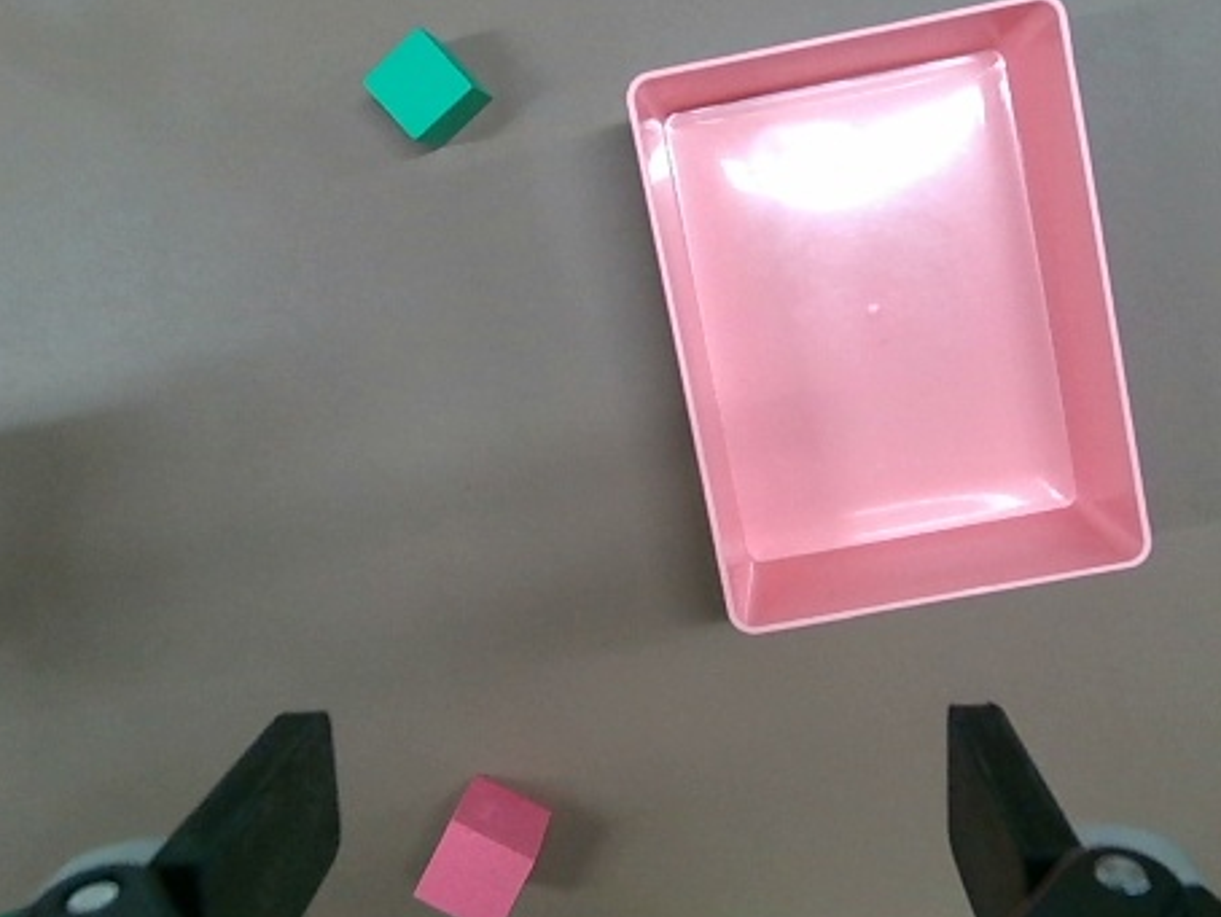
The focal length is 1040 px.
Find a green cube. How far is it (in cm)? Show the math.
Pixel: (420, 84)
Edges: (389, 53), (462, 126)
Apparent size = √((462 − 389)² + (126 − 53)²) = 103 px
Physical size ≈ 5.9 cm
Depth = focal length × physical size ÷ apparent size = 1040 × 5.9 ÷ 103 = 59.6 cm
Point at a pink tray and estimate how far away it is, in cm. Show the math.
Pixel: (875, 219)
Edges: (679, 353), (1105, 276)
Apparent size = √((1105 − 679)² + (353 − 276)²) = 433 px
Physical size ≈ 25.2 cm
Depth = focal length × physical size ÷ apparent size = 1040 × 25.2 ÷ 433 = 60.5 cm
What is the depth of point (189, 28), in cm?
67.1
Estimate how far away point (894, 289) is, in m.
0.67
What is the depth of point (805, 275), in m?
0.67
